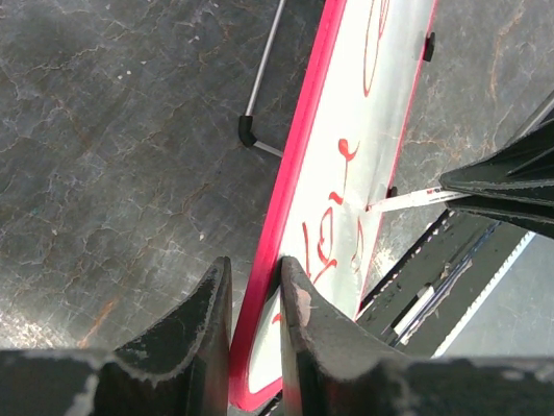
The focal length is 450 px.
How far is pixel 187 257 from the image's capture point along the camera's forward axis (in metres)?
0.347

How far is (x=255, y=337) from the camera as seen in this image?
0.447 feet

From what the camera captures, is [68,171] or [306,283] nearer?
[306,283]

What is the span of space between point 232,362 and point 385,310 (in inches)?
14.21

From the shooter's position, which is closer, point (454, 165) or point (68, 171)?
point (68, 171)

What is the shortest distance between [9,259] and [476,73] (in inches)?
19.85

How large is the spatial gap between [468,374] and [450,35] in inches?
20.97

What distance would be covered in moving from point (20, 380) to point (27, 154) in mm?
291

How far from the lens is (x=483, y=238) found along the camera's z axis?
0.548 m

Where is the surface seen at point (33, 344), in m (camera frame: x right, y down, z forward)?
(-0.162, 0.091, 0.292)

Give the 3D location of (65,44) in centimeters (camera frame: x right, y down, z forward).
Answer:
(-14.0, -10.8, 29.1)

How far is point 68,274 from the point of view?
0.301m

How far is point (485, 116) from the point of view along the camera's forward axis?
0.539 meters

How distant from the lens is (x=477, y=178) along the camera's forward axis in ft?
0.914

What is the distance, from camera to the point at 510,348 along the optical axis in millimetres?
595

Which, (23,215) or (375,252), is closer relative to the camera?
(23,215)

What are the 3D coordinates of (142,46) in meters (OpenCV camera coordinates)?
(-0.097, -0.115, 0.318)

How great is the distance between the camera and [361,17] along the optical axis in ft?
0.574

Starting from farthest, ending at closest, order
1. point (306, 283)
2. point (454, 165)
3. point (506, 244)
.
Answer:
point (506, 244) → point (454, 165) → point (306, 283)

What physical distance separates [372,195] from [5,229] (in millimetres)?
246

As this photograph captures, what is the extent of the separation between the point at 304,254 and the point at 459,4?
451 millimetres

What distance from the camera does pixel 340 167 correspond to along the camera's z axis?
0.200m

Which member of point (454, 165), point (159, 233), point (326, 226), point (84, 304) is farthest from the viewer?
point (454, 165)
